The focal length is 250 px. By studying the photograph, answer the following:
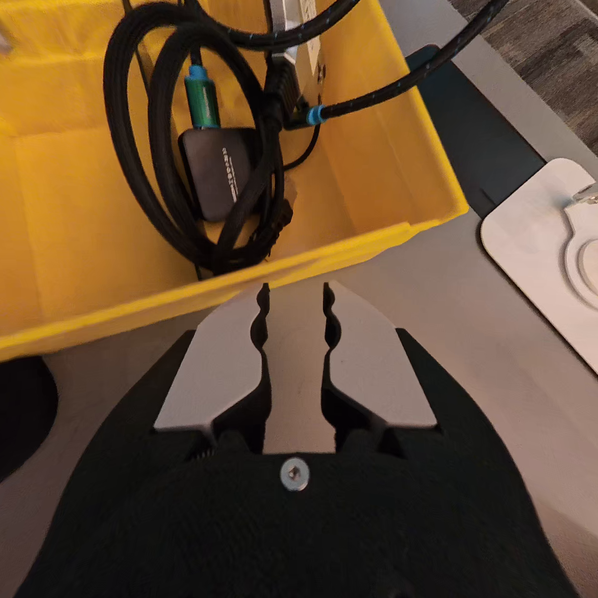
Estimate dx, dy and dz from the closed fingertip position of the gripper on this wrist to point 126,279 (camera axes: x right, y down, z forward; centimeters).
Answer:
(-13.7, -0.9, 5.6)

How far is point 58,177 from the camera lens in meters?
0.208

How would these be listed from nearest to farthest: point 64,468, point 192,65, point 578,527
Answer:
1. point 192,65
2. point 64,468
3. point 578,527

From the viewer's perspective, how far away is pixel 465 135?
27.1 cm

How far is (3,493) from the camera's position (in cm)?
16.9

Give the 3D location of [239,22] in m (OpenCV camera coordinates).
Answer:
(-0.044, -0.205, 0.186)

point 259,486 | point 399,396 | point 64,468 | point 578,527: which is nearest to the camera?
point 259,486

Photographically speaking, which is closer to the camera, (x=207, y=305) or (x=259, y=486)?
(x=259, y=486)

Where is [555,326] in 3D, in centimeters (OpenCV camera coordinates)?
(24.1, 2.6, 23.6)

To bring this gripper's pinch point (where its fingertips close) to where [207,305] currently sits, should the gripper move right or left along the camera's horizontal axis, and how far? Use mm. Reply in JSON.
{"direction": "left", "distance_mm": 63}

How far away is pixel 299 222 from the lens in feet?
0.746

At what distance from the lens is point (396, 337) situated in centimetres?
9.1

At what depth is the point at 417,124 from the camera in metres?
0.146

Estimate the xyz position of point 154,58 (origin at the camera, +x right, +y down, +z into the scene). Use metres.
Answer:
(-0.106, -0.178, 0.185)

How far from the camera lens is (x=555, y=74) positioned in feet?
4.450

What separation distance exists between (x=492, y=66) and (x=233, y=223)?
388mm

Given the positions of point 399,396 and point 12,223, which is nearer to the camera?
point 399,396

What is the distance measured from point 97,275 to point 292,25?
0.210 metres

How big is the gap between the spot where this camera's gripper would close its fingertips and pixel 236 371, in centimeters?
7.6

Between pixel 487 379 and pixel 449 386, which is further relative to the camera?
pixel 487 379

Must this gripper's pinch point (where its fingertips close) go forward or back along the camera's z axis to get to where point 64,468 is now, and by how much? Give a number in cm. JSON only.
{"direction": "forward", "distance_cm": 3.0}

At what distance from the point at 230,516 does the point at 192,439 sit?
0.84 inches

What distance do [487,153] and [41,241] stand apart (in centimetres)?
42.8

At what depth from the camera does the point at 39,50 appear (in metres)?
0.161

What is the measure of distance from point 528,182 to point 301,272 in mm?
279

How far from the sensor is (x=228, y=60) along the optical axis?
0.135 metres
